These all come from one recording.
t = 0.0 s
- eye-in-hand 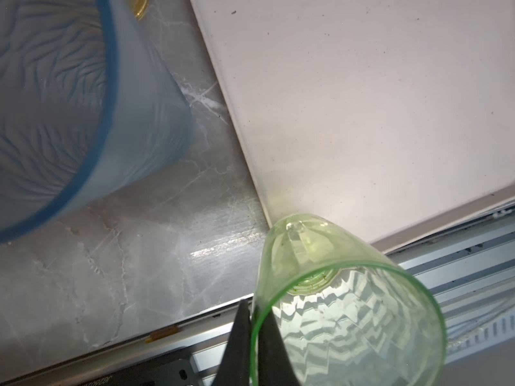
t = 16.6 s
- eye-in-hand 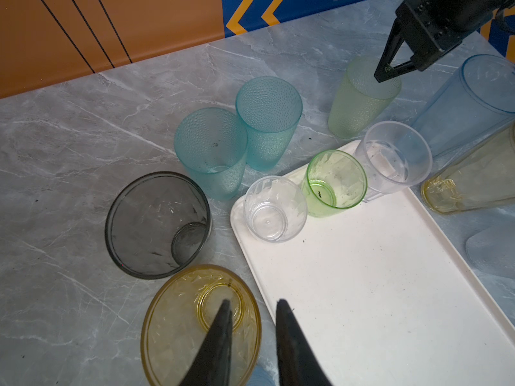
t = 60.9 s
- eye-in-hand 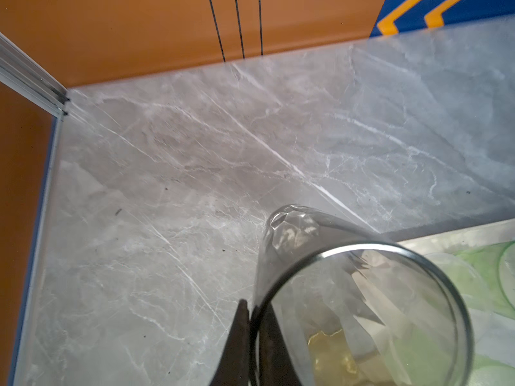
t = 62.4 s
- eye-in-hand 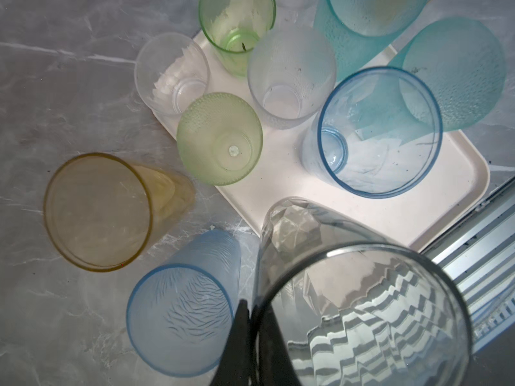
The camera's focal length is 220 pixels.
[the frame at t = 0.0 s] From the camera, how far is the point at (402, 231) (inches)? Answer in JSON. {"value_in": 8.4}
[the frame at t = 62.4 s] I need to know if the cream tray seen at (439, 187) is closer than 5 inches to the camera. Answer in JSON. {"value": false}
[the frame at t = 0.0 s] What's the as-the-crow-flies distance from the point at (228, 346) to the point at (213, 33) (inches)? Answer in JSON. {"value_in": 7.4}
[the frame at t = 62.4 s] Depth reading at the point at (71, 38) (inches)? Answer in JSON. {"value_in": 11.3}
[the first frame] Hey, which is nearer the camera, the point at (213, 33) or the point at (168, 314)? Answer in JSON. {"value": "point at (213, 33)"}
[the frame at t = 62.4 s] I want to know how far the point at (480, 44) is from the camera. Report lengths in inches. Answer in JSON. {"value_in": 6.6}
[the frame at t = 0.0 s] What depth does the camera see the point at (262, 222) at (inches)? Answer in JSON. {"value_in": 7.9}
